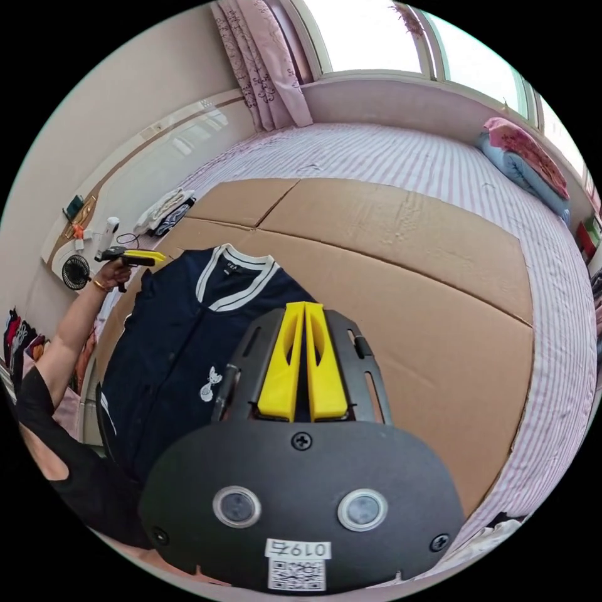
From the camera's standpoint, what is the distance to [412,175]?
0.508 m

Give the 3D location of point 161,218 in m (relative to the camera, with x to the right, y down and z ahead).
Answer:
(-0.746, -0.467, 0.691)

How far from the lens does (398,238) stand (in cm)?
35.7

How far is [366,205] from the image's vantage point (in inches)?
16.82

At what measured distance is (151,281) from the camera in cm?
50.2

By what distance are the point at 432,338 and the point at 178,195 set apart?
3.925 ft

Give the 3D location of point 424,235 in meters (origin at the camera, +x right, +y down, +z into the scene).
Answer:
(0.290, -0.169, 0.343)

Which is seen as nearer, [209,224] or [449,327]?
[449,327]

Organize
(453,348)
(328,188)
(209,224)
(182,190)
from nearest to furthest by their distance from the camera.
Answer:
(453,348) < (328,188) < (209,224) < (182,190)

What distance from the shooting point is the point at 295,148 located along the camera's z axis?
0.855 meters

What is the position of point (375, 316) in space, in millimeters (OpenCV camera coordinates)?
(129, 18, 297)

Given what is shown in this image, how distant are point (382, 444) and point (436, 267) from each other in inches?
15.21

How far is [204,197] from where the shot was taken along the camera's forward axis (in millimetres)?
785

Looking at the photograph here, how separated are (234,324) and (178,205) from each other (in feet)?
2.906

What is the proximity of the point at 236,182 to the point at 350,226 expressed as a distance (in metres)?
0.709

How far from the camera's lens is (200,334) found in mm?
357

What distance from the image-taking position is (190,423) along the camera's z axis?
0.269 metres

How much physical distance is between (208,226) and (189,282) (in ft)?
0.941

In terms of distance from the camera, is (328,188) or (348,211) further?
(328,188)

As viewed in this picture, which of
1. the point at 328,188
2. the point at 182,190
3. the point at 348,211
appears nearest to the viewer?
the point at 348,211

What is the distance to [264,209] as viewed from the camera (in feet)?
1.764

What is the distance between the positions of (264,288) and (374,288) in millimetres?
220

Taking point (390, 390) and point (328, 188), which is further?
point (328, 188)
